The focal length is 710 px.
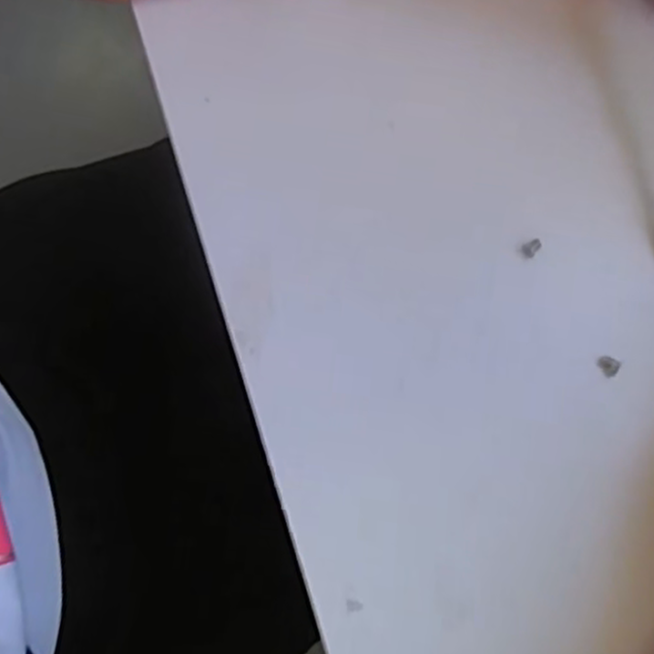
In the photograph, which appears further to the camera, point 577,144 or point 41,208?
point 41,208

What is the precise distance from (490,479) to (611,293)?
94 mm

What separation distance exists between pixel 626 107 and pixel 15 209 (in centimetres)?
44.0

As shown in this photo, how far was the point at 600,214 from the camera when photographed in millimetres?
303

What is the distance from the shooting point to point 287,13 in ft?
1.04

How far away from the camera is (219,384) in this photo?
52.8 centimetres

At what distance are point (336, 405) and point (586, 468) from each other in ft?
0.34

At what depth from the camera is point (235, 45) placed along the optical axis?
12.52 inches

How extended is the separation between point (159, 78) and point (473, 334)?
0.18m

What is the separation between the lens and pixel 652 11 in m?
0.32

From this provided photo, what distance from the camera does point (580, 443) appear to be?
11.67 inches

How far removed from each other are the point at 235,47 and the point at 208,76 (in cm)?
1.9

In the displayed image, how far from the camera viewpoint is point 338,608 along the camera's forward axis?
0.29m

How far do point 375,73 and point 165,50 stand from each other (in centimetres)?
9.8

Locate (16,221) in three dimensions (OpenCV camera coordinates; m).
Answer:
(-0.232, -0.082, 0.536)

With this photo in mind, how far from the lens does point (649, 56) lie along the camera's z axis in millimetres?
316

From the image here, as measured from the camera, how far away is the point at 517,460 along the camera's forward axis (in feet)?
0.98

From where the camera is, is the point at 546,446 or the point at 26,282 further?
the point at 26,282

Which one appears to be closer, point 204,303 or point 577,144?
point 577,144

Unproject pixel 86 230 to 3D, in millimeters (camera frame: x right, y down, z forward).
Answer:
(-183, -76, 544)

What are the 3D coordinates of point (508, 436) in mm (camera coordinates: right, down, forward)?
(76, 44, 300)
